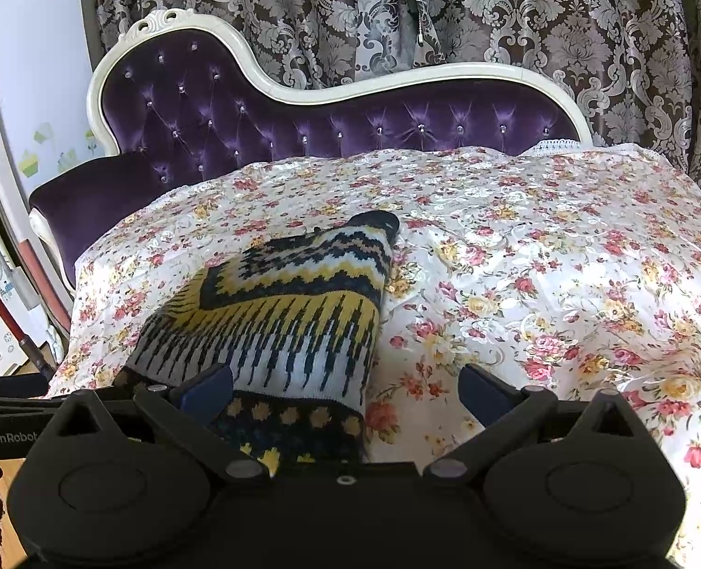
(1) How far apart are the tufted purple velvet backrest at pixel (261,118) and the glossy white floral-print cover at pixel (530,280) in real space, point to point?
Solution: ~75.2 centimetres
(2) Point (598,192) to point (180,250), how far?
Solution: ~65.6 centimetres
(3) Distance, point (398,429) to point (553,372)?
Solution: ~13.3 centimetres
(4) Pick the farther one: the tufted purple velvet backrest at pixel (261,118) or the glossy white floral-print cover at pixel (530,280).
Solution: the tufted purple velvet backrest
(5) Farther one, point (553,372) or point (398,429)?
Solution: point (553,372)
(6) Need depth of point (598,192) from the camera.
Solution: ~43.5 centimetres
